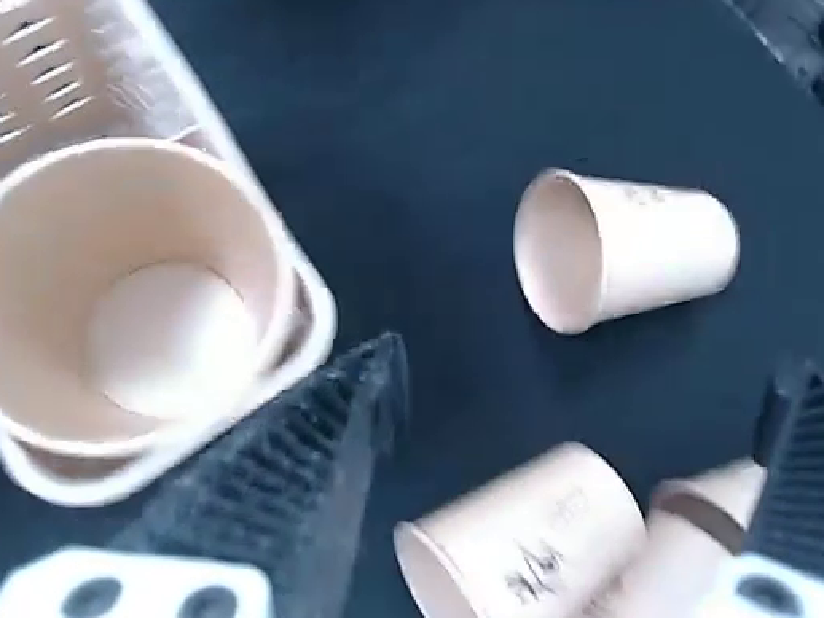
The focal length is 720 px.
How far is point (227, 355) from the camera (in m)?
0.321
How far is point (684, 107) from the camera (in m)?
0.417
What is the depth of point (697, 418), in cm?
38.8
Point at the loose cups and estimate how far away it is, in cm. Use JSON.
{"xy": [630, 252], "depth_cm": 32.2}
